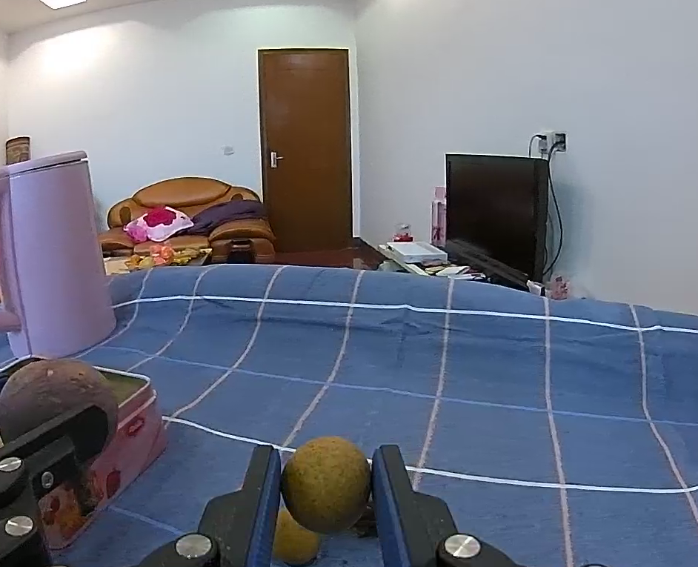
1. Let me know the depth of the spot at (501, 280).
The photo places the spot at (501, 280) at a depth of 1.71 m.
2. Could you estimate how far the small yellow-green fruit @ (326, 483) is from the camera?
Seen from the camera, the small yellow-green fruit @ (326, 483) lies at a depth of 0.11 m.
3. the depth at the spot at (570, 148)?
From the lens, the spot at (570, 148) is about 1.47 m away.
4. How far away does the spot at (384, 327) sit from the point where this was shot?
From where the picture was taken, the spot at (384, 327) is about 0.39 m away.
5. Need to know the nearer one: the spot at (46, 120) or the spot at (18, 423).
The nearer to the camera, of the spot at (46, 120) and the spot at (18, 423), is the spot at (18, 423).
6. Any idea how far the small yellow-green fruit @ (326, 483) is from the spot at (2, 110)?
From the small yellow-green fruit @ (326, 483) to the spot at (2, 110) it is 5.00 m.
